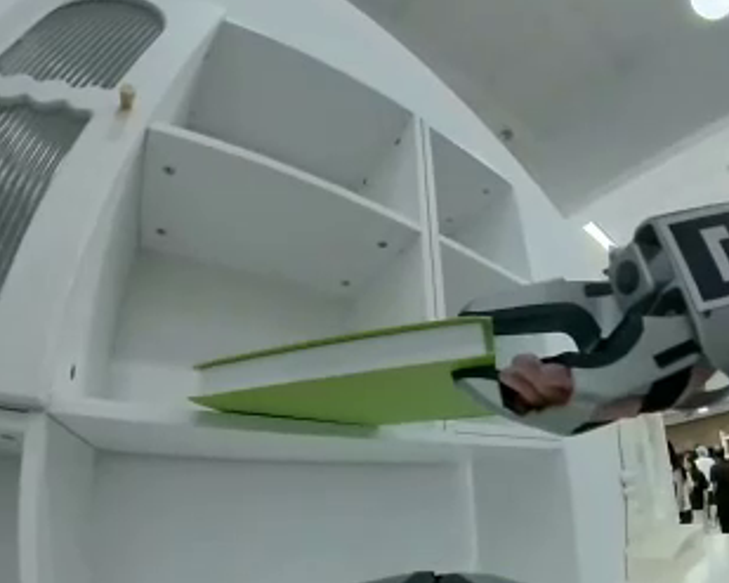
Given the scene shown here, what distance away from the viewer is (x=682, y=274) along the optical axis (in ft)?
0.40

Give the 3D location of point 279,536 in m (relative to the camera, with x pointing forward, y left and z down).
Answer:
(0.466, 0.149, 0.365)

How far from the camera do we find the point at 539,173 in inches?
182.50

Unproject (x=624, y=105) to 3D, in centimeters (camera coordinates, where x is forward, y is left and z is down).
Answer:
(380.1, -303.5, -259.3)

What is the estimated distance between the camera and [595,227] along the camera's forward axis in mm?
4594

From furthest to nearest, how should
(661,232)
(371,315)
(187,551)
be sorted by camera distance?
(371,315), (187,551), (661,232)

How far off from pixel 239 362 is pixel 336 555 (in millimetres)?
428

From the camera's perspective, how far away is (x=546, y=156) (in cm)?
451.9

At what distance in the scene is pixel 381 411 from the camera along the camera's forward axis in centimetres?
31.0

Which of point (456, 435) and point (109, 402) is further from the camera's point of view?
point (456, 435)

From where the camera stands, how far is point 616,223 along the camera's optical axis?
4445 millimetres

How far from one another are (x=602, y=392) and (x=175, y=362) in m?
0.56

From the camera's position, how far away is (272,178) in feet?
1.61

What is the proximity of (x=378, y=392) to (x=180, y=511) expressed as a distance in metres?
0.39

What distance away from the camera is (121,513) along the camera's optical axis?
0.39 metres

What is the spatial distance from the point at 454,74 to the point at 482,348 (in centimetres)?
489.7

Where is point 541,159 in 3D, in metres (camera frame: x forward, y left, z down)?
(4.547, -2.261, -1.898)

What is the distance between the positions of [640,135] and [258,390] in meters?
5.49

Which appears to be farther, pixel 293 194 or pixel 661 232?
pixel 293 194

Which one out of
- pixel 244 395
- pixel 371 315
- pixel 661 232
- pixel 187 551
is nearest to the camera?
pixel 661 232

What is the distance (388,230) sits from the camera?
0.57 metres

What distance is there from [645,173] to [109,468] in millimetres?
5758

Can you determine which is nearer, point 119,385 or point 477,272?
point 119,385
